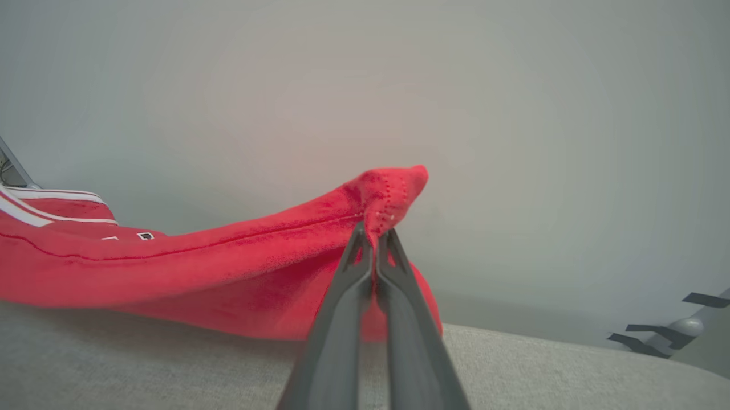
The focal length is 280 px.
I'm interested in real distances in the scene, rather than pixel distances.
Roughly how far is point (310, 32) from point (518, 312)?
0.463 metres

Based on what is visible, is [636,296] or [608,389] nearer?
[608,389]

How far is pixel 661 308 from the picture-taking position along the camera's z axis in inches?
15.27

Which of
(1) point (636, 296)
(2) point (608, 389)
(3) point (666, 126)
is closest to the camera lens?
(2) point (608, 389)

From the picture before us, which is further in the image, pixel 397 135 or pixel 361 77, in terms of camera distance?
pixel 397 135

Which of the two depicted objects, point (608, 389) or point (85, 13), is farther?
point (85, 13)

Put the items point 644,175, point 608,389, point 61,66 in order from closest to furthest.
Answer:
point 608,389 < point 644,175 < point 61,66

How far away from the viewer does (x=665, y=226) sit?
12.29 inches

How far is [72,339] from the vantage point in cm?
18.7

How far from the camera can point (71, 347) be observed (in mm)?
182

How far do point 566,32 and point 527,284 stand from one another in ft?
1.050

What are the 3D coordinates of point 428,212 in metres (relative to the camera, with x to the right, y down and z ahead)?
(0.083, 0.011, 0.361)

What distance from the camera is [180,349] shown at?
0.192 metres

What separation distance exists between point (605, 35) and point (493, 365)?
0.281 metres

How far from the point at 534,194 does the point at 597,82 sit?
0.126 meters

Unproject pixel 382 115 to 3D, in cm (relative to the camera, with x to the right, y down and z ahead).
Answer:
(1.9, -9.4, 29.6)

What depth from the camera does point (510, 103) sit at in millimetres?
266

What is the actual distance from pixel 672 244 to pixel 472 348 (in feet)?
1.039

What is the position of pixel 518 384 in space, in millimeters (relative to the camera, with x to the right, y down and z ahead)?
(110, 129, 195)

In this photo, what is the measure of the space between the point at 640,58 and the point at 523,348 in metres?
0.263

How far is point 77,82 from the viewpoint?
33.8 centimetres

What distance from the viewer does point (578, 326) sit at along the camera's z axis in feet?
1.398

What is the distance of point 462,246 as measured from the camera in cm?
38.2
